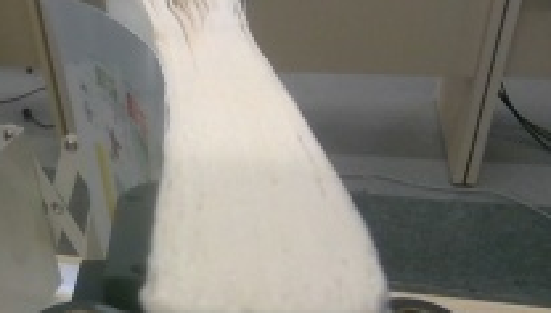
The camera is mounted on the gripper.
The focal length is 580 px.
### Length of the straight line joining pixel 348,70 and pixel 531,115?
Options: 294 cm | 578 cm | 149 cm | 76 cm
76 cm

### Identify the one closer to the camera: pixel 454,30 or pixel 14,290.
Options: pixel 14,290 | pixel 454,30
pixel 14,290

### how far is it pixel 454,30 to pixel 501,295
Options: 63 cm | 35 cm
63 cm

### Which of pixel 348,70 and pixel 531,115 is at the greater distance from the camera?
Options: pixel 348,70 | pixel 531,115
pixel 531,115

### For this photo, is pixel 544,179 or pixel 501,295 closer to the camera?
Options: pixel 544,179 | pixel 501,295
pixel 501,295

